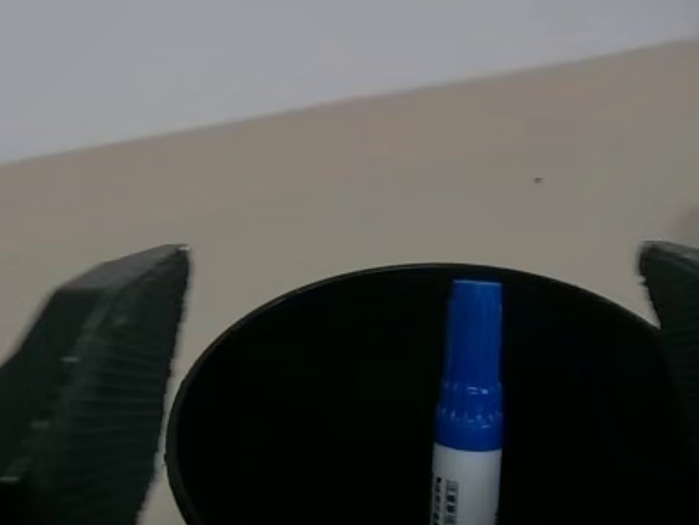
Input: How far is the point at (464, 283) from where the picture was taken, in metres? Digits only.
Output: 0.130
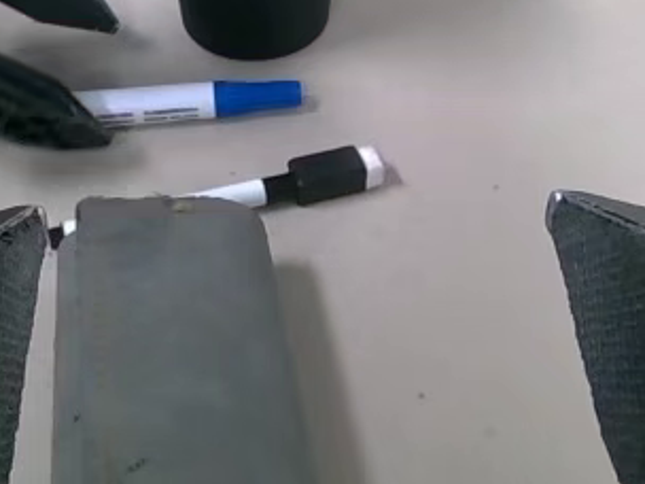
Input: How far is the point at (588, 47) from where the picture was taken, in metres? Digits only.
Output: 0.317
